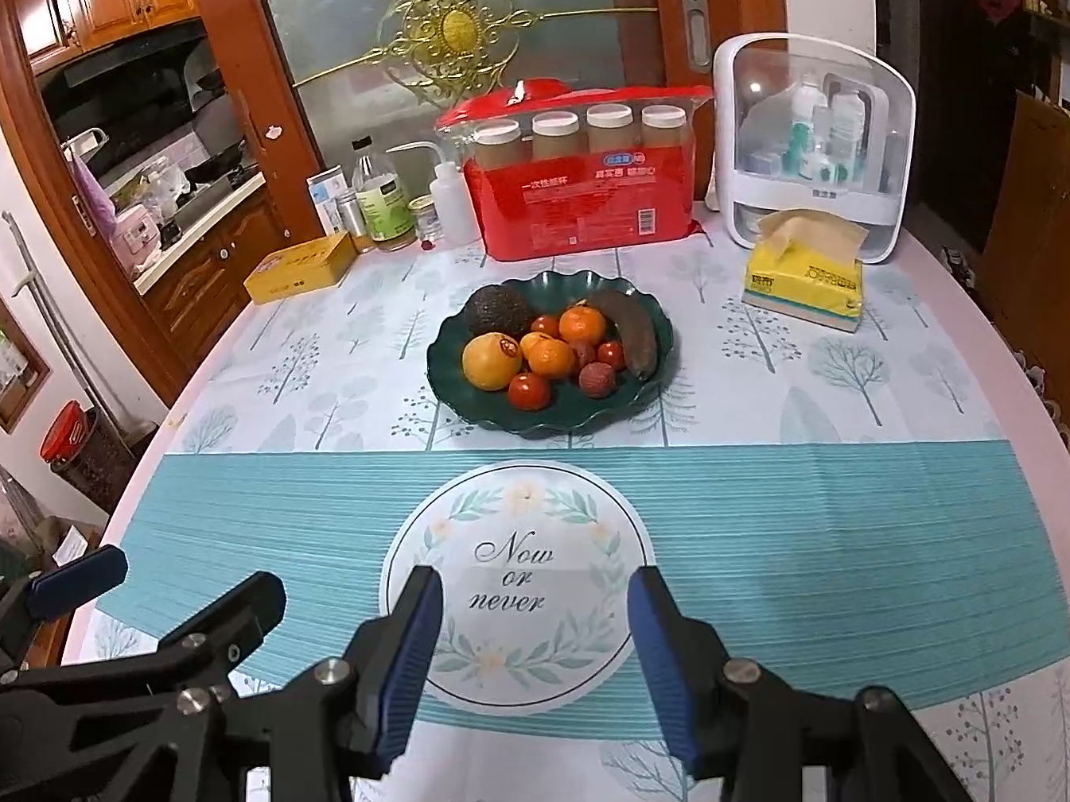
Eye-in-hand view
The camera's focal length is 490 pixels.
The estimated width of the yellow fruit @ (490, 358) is 5 centimetres.
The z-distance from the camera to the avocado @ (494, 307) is 46 centimetres.
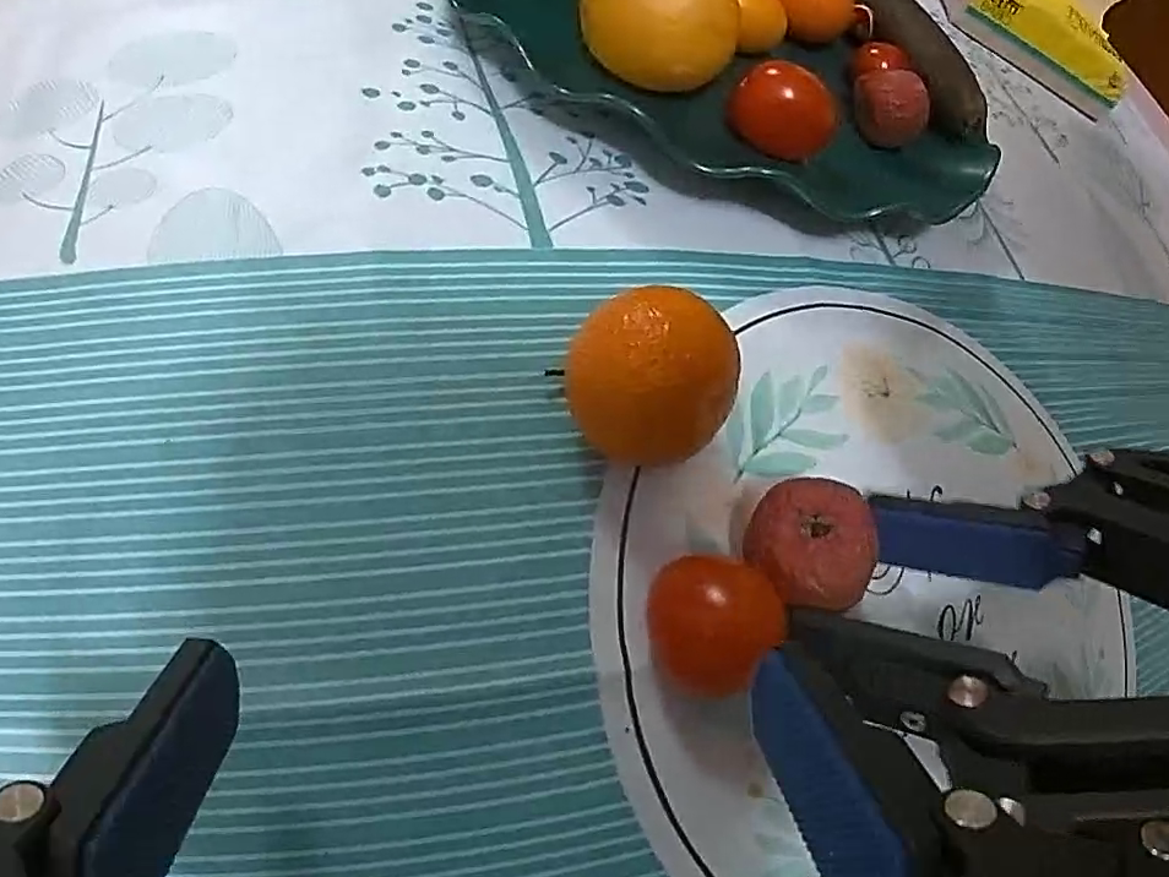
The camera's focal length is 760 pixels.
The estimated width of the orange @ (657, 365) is 4 centimetres.
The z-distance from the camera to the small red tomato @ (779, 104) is 21 centimetres.
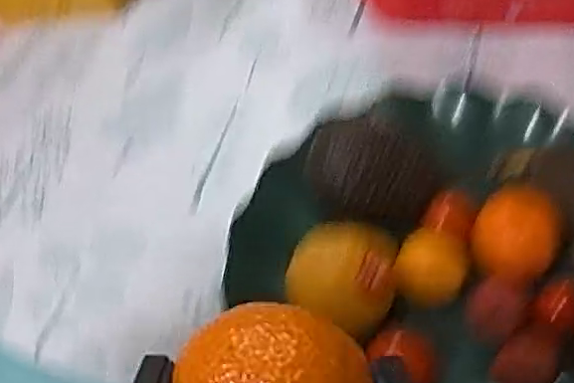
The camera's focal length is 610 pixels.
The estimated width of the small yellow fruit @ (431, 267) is 4 centimetres.
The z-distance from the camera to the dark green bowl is 36 centimetres.
